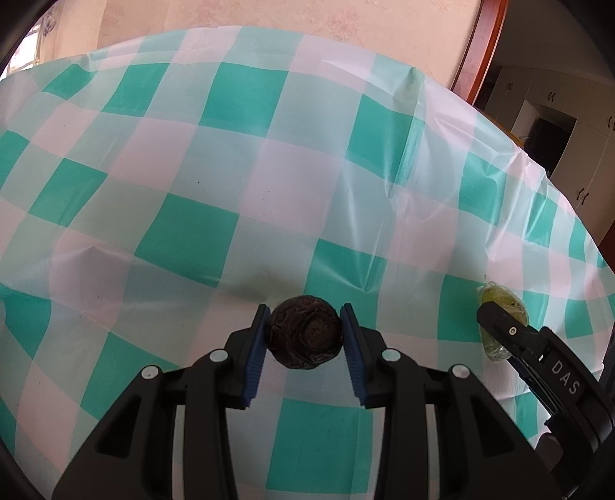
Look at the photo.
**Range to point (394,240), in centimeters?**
17.5 cm

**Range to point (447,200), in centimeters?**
17.2 cm

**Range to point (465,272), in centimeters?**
17.8 cm

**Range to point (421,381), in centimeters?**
5.8 cm

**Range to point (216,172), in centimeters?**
15.5 cm

